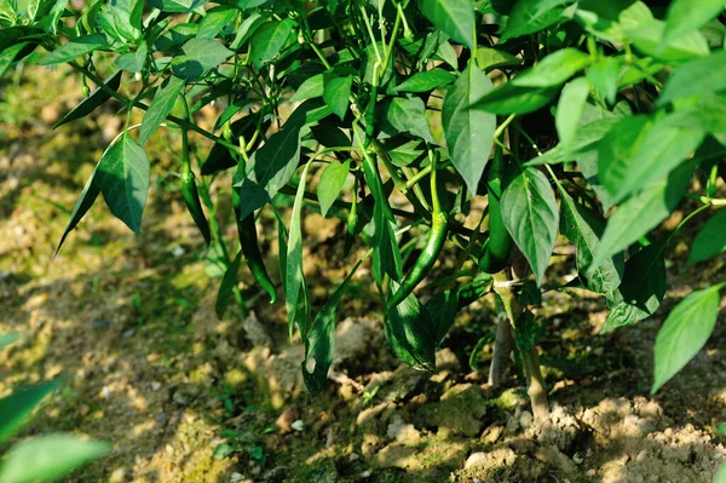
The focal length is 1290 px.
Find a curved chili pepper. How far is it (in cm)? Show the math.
Pixel: (496, 220)
Endpoints: (495, 272), (497, 147)
Size in pixels = √((497 − 495)² + (272 − 147)²) = 125 px
True size ≈ 9.0 cm
Distance from the camera = focal length × true size ÷ size in pixels = 1290 × 9.0 ÷ 125 = 92.9 cm
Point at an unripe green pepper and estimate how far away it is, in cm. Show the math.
Pixel: (195, 205)
Endpoints: (184, 172), (208, 245)
Size in pixels = √((208 − 184)² + (245 − 172)²) = 77 px
True size ≈ 5.8 cm
Distance from the camera = focal length × true size ÷ size in pixels = 1290 × 5.8 ÷ 77 = 97.2 cm
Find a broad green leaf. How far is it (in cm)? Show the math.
Pixel: (295, 256)
Endpoints: (291, 337), (307, 161)
Size in pixels = √((307 − 291)² + (337 − 161)²) = 177 px
True size ≈ 12.2 cm
Distance from the camera = focal length × true size ÷ size in pixels = 1290 × 12.2 ÷ 177 = 88.9 cm
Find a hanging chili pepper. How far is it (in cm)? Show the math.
Pixel: (427, 249)
Endpoints: (395, 306), (436, 155)
Size in pixels = √((436 − 395)² + (306 − 155)²) = 156 px
True size ≈ 11.1 cm
Distance from the camera = focal length × true size ÷ size in pixels = 1290 × 11.1 ÷ 156 = 91.8 cm
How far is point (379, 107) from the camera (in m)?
0.882
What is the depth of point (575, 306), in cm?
136.6
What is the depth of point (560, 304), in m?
1.378
